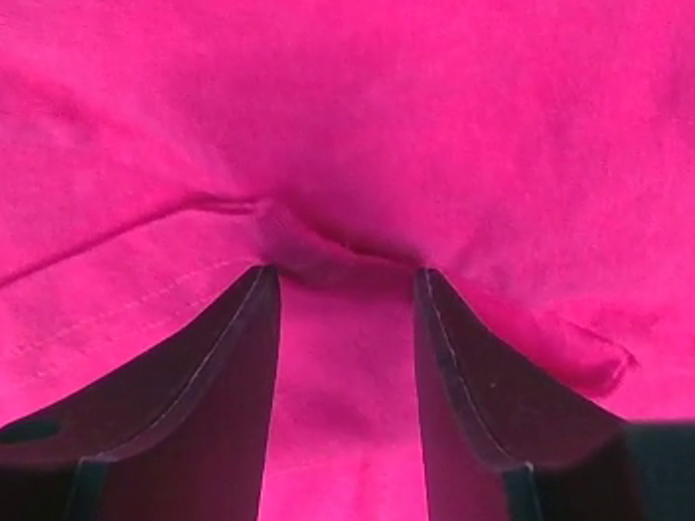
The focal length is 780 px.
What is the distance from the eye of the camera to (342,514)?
20.1cm

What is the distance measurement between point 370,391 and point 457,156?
6.0 cm

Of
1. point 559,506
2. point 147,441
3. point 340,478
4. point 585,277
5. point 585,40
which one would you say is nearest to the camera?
point 559,506

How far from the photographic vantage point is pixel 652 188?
14.9 cm

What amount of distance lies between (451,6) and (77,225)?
0.088m

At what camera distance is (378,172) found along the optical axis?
150 millimetres

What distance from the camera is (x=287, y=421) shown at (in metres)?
0.182

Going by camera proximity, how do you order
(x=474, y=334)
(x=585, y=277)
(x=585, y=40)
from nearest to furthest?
(x=474, y=334) < (x=585, y=40) < (x=585, y=277)

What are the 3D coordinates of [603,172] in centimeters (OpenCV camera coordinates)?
(5.0, -1.7, 14.8)

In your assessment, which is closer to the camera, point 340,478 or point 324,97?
point 324,97

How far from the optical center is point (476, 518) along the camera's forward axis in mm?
62

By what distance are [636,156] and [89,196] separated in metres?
0.110

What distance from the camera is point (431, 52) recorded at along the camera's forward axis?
0.140 meters

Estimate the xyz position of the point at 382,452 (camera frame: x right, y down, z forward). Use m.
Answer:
(0.008, 0.045, 0.188)

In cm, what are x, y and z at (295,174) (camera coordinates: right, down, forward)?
(-1.0, -1.7, 15.1)

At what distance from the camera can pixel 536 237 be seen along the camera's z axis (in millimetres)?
155

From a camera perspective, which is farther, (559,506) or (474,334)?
(474,334)

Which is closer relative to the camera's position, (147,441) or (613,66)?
(147,441)

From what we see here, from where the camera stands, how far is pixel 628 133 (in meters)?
0.145

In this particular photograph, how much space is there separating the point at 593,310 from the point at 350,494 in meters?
0.077

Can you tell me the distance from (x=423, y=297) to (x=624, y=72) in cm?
5.8

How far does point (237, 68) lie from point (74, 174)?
0.042 meters

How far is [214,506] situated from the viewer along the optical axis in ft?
0.314
